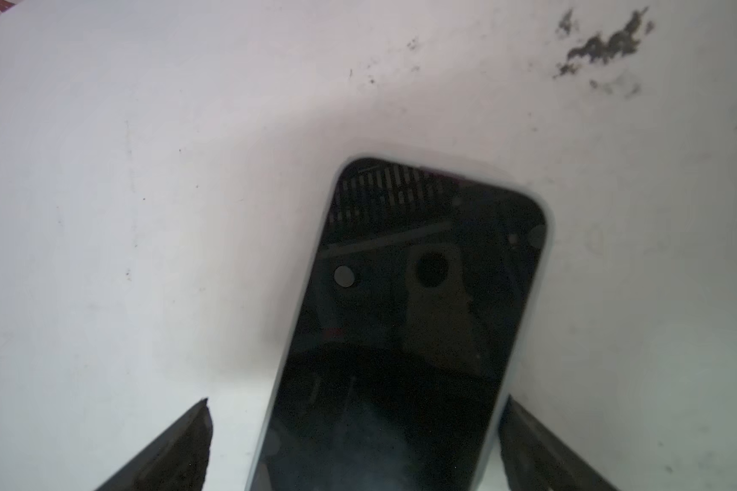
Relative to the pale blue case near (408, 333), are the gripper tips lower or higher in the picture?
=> lower
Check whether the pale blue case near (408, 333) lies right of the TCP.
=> yep
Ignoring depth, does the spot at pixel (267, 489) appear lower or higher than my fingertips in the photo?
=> lower
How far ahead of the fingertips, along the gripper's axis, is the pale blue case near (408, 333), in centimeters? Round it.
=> 1 cm
